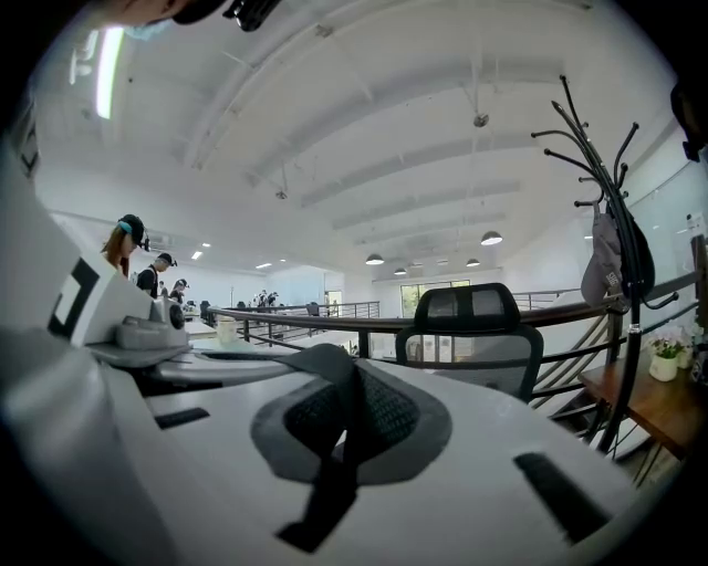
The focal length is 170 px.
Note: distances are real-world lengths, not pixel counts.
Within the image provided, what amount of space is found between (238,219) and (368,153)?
352.4 centimetres

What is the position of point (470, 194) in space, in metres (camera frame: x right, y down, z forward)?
(2.654, -1.939, 3.174)

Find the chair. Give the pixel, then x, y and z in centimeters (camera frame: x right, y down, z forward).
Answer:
[472,331], at (39.9, 18.4, 48.6)

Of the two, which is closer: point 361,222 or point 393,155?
point 393,155

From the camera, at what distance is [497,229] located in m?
3.865

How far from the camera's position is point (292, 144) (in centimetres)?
219.1

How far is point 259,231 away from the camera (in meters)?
4.248

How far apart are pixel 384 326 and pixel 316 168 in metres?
3.283

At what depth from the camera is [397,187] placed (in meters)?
3.445

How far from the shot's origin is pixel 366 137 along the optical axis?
222.2 centimetres

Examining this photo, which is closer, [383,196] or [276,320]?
[276,320]

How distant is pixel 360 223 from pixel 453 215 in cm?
258.6

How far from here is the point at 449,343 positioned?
1.735 ft

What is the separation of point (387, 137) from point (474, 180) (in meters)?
2.125

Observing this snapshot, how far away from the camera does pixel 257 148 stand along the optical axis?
2.114 meters

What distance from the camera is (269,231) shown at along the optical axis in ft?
14.336

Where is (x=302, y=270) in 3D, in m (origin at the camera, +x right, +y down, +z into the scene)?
(-1.893, -0.254, 5.702)

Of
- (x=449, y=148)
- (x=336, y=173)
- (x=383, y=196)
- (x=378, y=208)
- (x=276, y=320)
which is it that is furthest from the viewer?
(x=378, y=208)
